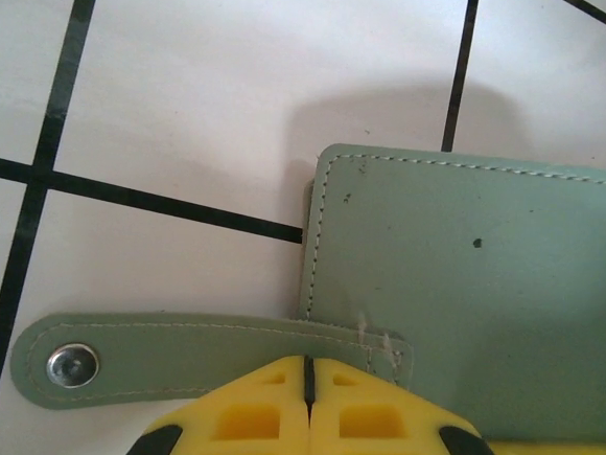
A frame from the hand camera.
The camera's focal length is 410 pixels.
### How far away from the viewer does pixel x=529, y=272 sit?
9.8 centimetres.

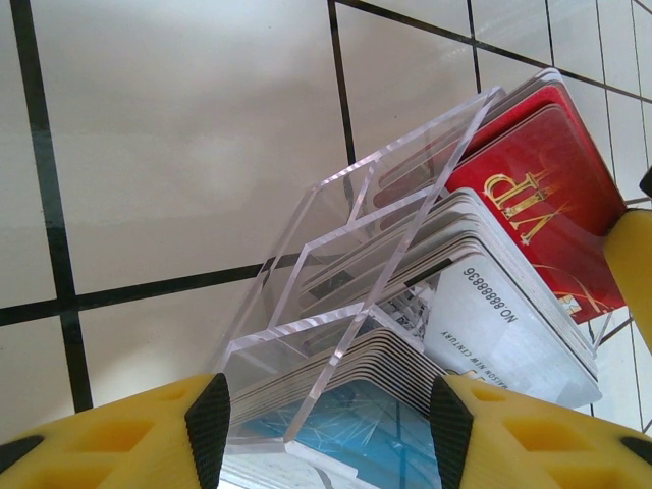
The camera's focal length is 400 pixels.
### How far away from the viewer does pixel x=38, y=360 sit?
9.4 centimetres.

